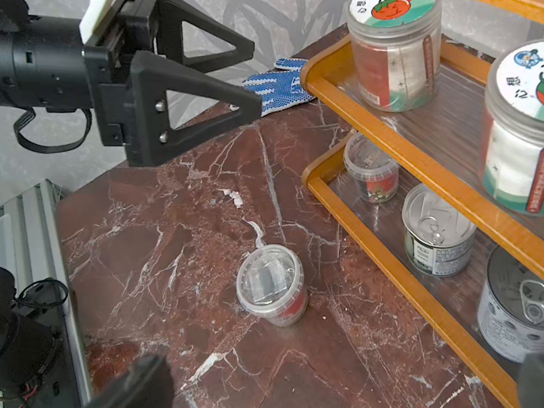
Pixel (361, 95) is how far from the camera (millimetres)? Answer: Somewhere near 367 millimeters.
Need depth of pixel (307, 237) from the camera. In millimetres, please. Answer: It's roughly 483 millimeters from the lens.
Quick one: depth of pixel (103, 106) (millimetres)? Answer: It's 246 millimeters away.
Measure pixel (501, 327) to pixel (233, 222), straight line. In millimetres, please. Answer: Roughly 354 millimeters.
